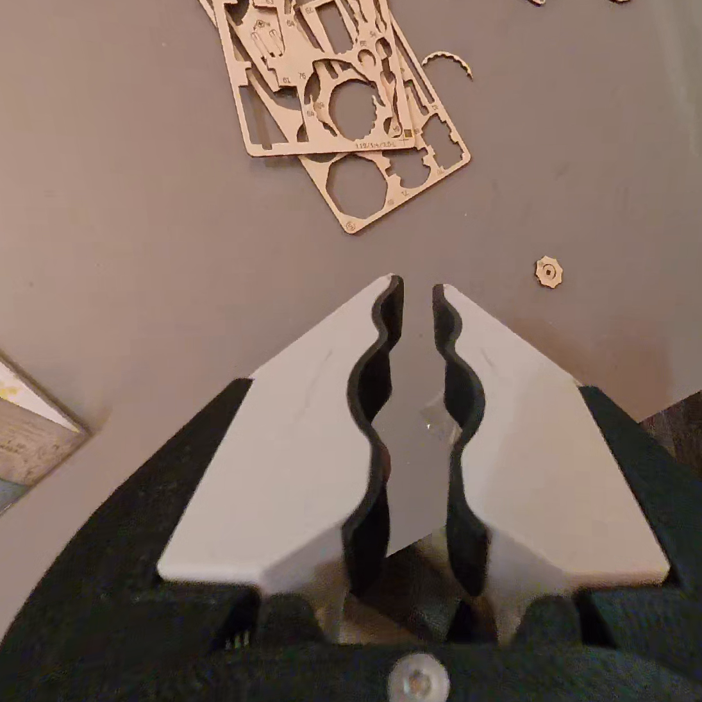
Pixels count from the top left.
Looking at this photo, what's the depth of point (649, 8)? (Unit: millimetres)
324 mm.
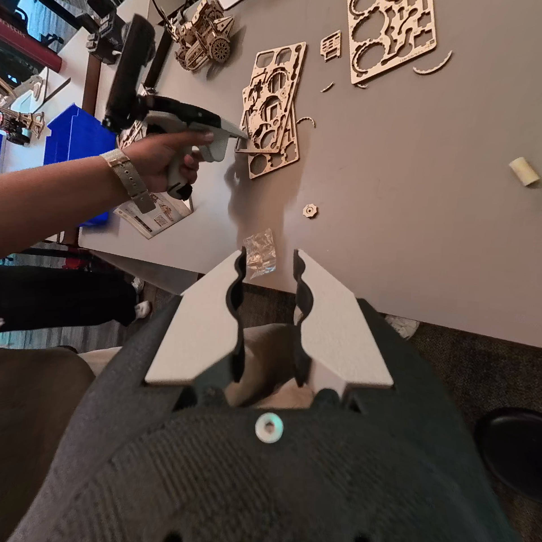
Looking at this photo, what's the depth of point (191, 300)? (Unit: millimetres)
91 mm.
